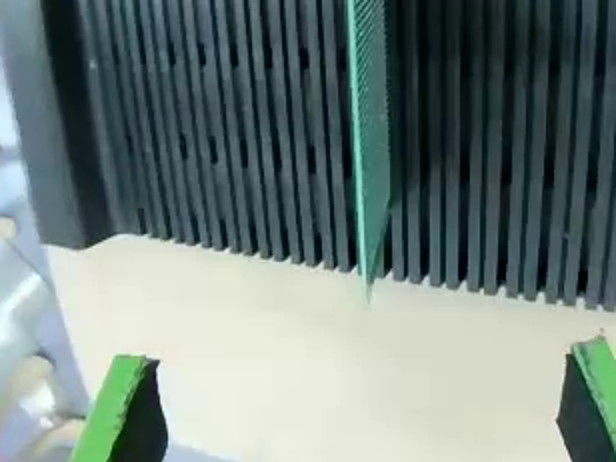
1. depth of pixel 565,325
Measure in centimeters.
27.7 cm
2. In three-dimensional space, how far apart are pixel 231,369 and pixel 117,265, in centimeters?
8.4 cm
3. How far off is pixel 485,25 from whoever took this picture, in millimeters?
237 mm
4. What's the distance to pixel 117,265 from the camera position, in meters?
0.392 m
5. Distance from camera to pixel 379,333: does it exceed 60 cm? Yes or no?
no
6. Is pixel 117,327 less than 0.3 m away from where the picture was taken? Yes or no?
no
